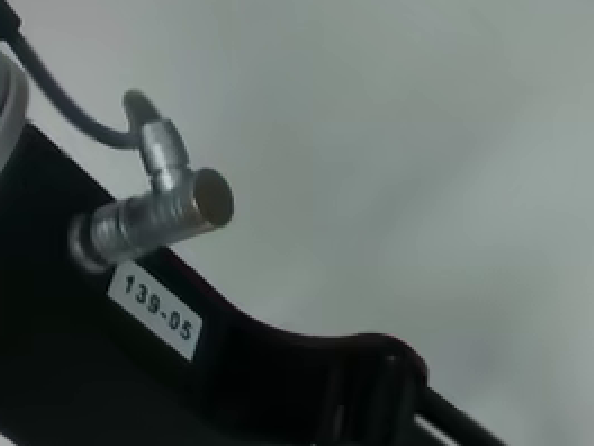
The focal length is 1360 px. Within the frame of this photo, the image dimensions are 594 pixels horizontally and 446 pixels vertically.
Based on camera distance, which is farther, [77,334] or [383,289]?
[383,289]

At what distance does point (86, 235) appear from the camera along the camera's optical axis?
223mm

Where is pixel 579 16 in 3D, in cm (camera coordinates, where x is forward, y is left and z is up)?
(38.2, -7.9, 5.8)

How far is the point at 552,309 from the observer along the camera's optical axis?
345 millimetres

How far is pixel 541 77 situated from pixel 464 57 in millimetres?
27

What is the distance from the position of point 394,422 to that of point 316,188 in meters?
0.167

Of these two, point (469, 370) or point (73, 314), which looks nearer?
point (73, 314)

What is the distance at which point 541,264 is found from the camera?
35.2 centimetres

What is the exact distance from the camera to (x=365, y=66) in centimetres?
41.5

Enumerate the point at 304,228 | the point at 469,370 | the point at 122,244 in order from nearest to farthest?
the point at 122,244 < the point at 469,370 < the point at 304,228

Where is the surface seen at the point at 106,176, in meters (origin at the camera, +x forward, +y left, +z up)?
(0.453, 0.063, 0.015)

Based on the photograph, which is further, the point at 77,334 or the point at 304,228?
the point at 304,228

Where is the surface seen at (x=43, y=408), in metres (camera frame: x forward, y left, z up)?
(0.237, 0.044, -0.032)

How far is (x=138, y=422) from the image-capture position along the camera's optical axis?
0.239m

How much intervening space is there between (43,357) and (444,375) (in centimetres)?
14.9

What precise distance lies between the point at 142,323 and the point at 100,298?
0.033 feet

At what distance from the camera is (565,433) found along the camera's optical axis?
1.075 ft

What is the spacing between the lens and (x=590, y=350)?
334 mm

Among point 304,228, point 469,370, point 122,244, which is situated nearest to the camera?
point 122,244

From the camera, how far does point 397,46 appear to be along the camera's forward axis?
41.3cm

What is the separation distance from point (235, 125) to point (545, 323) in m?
0.134

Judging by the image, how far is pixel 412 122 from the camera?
39.5 centimetres

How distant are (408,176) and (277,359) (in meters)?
0.146
